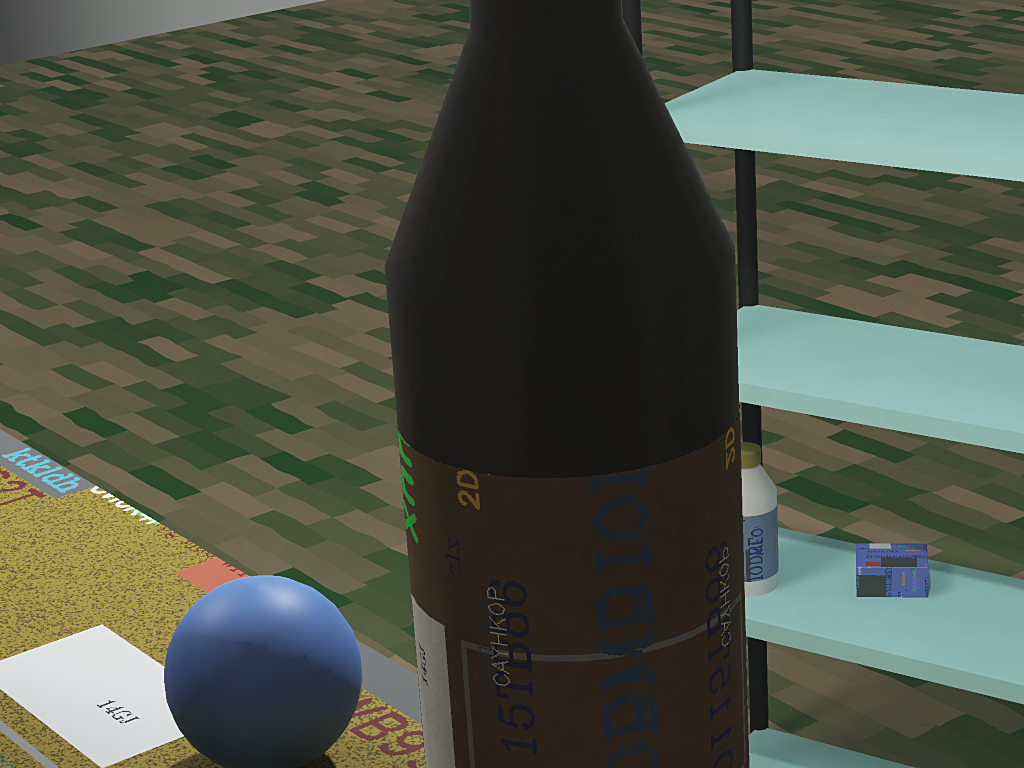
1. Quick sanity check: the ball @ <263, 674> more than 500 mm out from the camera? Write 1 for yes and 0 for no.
1
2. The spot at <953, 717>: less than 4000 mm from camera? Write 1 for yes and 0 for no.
1
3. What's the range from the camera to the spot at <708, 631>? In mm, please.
509 mm.
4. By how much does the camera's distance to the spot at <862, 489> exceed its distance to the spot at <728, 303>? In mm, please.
2462 mm.
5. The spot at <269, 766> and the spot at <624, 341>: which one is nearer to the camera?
The spot at <624, 341>.
